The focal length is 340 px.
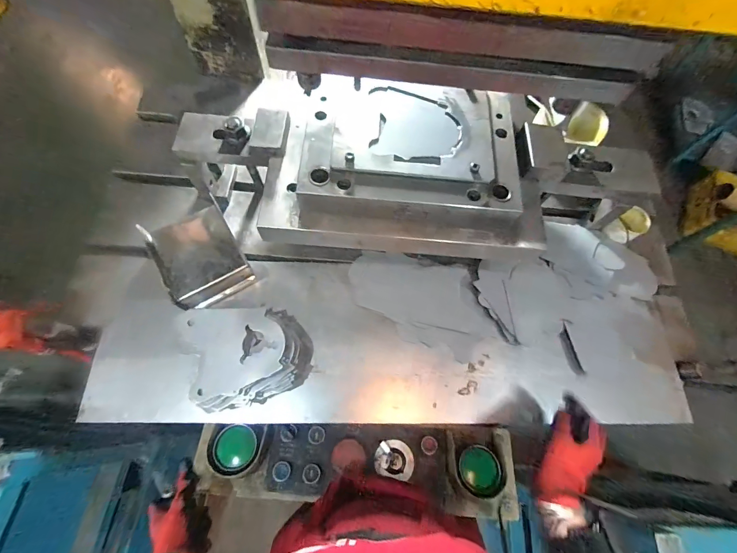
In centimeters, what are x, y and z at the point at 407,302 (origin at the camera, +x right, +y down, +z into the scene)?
(7.1, 4.8, 62.2)

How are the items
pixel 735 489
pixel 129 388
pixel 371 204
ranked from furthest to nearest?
pixel 735 489 → pixel 129 388 → pixel 371 204

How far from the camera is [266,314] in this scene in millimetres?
495

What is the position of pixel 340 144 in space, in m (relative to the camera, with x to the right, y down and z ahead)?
(-0.040, -0.191, 0.495)

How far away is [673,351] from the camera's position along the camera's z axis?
624mm

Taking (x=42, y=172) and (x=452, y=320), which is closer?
(x=452, y=320)

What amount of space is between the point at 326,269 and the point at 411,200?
23.1 cm

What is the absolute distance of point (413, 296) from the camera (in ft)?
2.045

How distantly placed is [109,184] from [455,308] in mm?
828

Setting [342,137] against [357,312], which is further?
[357,312]

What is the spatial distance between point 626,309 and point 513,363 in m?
0.241

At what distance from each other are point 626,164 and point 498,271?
0.280m

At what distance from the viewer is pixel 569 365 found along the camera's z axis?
1.907 feet

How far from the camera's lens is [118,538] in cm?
81.3

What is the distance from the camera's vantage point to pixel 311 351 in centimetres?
57.6

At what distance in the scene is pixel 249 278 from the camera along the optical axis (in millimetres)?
603

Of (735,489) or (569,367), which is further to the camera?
(735,489)

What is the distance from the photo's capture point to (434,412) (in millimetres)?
555

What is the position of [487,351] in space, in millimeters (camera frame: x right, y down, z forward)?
(207, 130, 595)

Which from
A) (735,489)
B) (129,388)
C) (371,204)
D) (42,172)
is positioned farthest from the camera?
(735,489)

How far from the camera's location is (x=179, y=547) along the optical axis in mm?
452

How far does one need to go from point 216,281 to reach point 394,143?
357 millimetres

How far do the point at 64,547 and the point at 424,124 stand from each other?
1.065m
